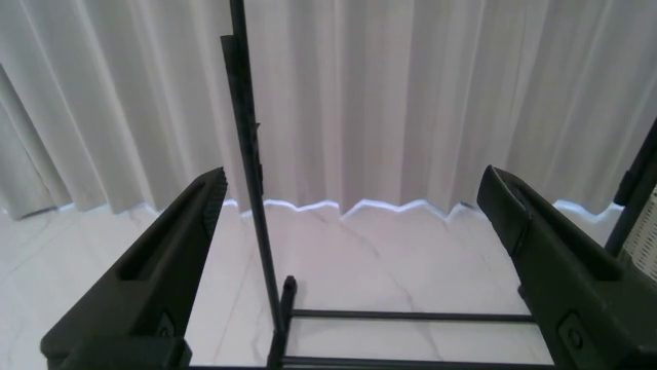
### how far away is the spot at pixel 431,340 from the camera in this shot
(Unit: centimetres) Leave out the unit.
88.1

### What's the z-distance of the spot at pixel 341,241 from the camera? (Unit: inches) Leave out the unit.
49.1

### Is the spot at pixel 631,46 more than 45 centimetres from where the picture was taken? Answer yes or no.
yes

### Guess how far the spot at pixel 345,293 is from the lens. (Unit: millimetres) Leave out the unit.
1032

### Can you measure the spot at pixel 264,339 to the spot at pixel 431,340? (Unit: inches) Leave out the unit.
17.7

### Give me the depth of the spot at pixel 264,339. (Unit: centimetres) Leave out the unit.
89.9

